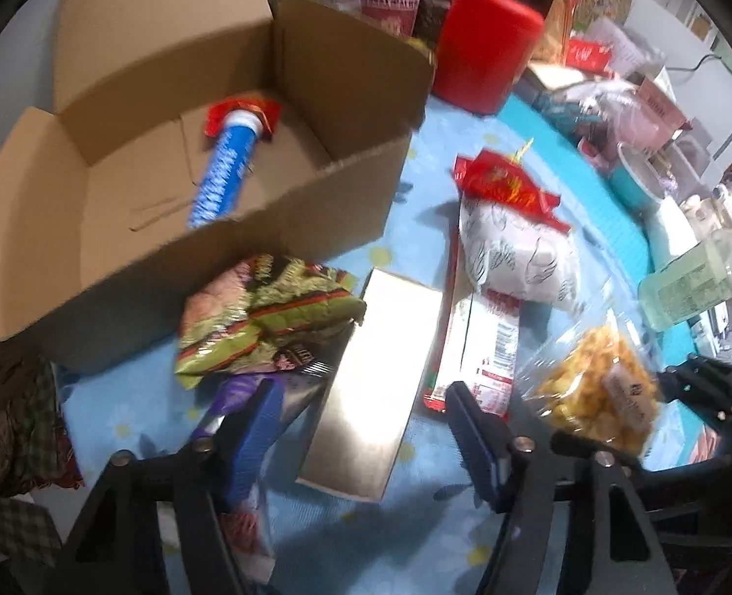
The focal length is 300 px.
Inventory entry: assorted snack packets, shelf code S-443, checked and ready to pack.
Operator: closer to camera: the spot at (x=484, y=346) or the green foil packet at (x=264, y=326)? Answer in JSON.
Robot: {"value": "green foil packet"}
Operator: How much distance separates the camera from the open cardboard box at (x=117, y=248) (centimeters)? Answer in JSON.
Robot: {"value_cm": 16.9}
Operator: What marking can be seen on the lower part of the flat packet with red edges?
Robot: A barcode and printed text
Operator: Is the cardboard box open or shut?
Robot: Open
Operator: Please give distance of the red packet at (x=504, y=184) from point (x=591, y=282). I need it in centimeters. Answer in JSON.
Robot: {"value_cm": 12.4}
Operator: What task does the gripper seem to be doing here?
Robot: It seems to be picking up packaged items from the table to pack them into a cardboard box.
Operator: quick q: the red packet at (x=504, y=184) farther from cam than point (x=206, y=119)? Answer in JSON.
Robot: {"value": false}
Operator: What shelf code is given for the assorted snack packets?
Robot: The shelf code given is S-443.
